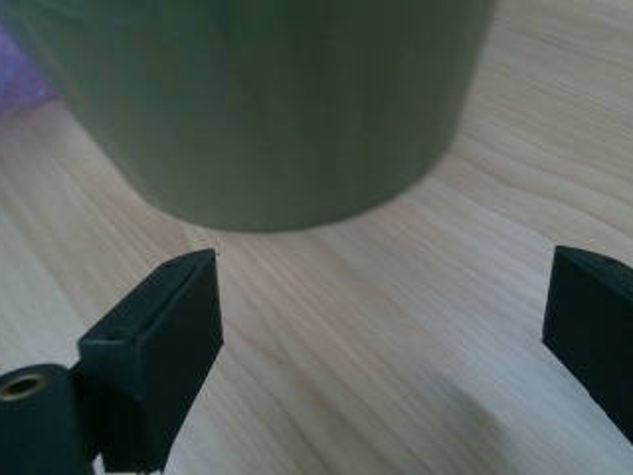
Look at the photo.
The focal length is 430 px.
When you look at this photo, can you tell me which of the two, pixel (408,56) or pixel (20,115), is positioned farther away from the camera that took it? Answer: pixel (20,115)
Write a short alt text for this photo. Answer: Open gripper facing a green container on a table
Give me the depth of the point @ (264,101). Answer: about 115 mm
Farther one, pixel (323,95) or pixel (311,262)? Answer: pixel (311,262)
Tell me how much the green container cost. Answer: The photo doesn't show what the green container cost, so I can't tell.
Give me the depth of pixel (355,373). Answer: about 127 mm
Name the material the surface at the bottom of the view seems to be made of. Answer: Wood, or a wood-look laminate
